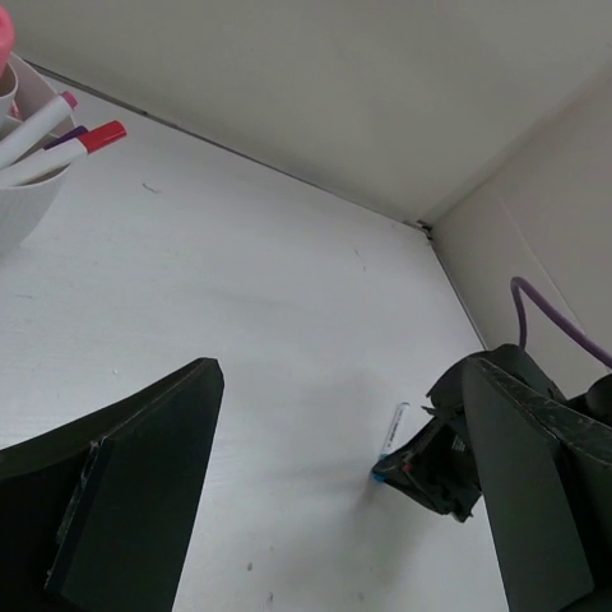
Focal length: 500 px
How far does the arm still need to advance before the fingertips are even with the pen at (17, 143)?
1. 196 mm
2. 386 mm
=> 1. 196 mm
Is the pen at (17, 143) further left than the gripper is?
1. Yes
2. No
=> 1. Yes
